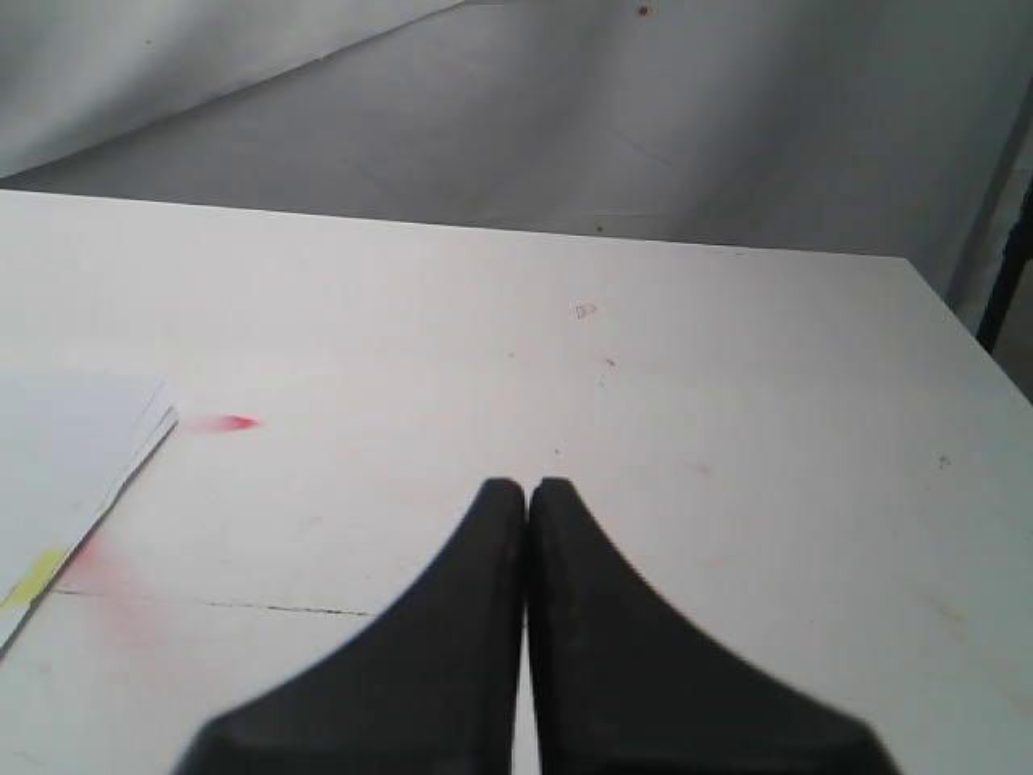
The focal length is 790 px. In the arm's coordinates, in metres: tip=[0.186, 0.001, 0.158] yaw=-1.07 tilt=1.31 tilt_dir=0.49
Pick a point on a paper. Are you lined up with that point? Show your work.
Paper: pixel (76, 431)
Spot straight below the gripper: below the image
Gap right in the image ~ -0.213 m
Gap up in the image ~ 0.235 m
Image right, in the arm's axes = (cos(yaw), sin(yaw)) = (cos(-1.07), sin(-1.07)) = (0.480, -0.877)
Image up, in the arm's axes = (-sin(yaw), cos(yaw)) = (0.877, 0.480)
Move = gap right * image right + gap up * image up = -0.213 * (0.480, -0.877) + 0.235 * (0.877, 0.480) = (0.104, 0.300) m
Target = tip + move = (0.186, 0.001) + (0.104, 0.300) = (0.290, 0.301) m
Length of the move = sqrt(0.104**2 + 0.300**2) = 0.318 m
Lined up (within 0.02 m)? 0.318 >= 0.02, so no
